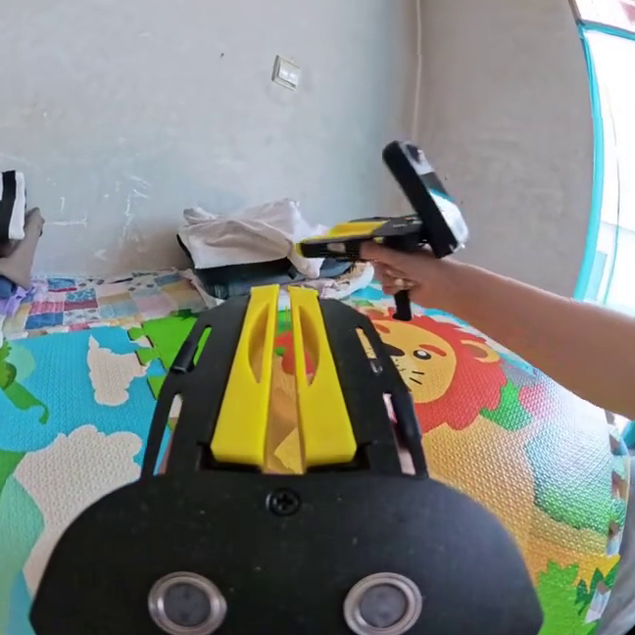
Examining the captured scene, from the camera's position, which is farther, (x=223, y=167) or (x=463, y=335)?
(x=223, y=167)

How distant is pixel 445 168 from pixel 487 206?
0.369m

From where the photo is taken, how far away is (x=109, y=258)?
630 mm

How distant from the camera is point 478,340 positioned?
545 mm

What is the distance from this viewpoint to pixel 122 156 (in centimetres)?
53.7

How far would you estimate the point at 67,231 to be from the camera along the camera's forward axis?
20.20 inches

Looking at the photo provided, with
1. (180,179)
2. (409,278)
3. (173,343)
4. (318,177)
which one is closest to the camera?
(409,278)

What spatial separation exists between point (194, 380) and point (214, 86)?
952mm

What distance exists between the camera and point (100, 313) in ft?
1.530

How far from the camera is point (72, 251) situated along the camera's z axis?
1.783ft

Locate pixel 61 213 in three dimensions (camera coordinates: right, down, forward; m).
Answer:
(-0.664, -0.250, 0.481)

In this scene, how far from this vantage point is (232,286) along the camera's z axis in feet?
1.766

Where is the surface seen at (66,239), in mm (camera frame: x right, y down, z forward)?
(-667, -186, 519)

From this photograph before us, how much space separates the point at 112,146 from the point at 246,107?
1.523 feet

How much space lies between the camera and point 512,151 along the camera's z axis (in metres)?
1.171

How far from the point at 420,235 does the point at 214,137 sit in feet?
2.563

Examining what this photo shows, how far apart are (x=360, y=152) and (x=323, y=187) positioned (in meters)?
0.331

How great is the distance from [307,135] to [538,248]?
137.4cm

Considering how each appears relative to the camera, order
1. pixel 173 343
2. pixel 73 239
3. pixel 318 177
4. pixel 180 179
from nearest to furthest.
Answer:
pixel 173 343 < pixel 73 239 < pixel 180 179 < pixel 318 177

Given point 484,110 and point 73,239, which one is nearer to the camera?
point 73,239

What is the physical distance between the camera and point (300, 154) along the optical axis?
974 mm

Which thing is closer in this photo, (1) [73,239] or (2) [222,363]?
(2) [222,363]

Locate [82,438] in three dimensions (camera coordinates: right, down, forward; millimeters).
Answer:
(-233, 133, 204)
